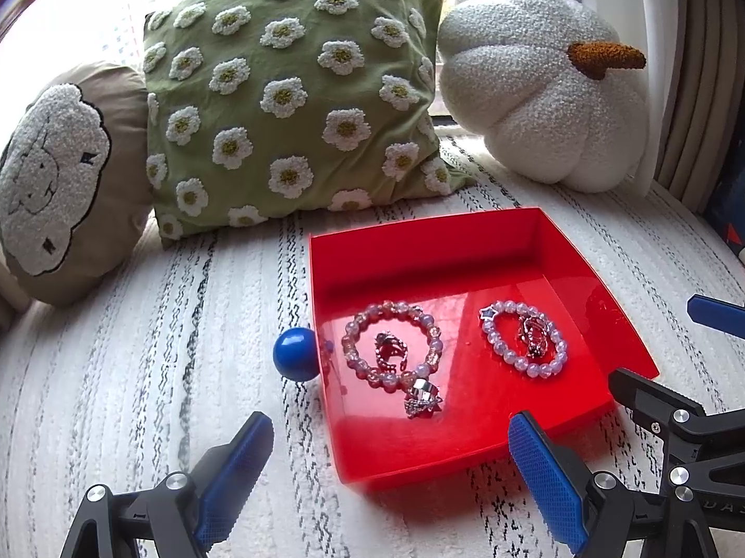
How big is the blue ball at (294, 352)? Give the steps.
True size ≈ 3.3 cm
Edge pixels: (292, 328), (298, 382)
Apparent size = sqrt((298 - 292)^2 + (382 - 328)^2) = 54 px
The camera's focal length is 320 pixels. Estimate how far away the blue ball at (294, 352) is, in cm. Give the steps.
Depth = focal length * true size / apparent size = 320 * 3.3 / 54 = 19.6 cm
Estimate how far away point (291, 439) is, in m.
0.194
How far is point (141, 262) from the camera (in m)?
0.324
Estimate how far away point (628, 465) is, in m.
0.163
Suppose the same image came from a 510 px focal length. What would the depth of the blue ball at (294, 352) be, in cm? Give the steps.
Depth = focal length * true size / apparent size = 510 * 3.3 / 54 = 31.2 cm
